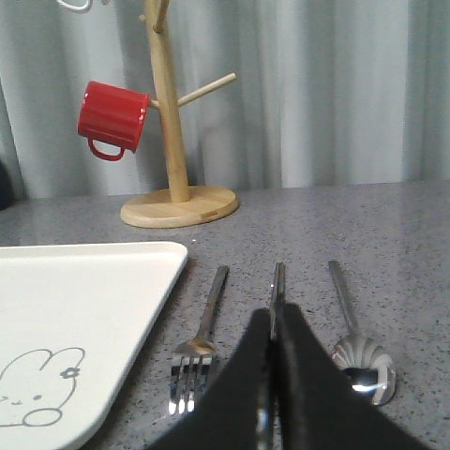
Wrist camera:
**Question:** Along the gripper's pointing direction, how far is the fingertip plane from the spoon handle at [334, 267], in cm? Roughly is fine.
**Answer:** Approx. 27 cm.

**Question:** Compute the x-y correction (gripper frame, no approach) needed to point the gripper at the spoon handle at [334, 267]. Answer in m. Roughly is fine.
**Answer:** 0.05 m to the right; 0.12 m down.

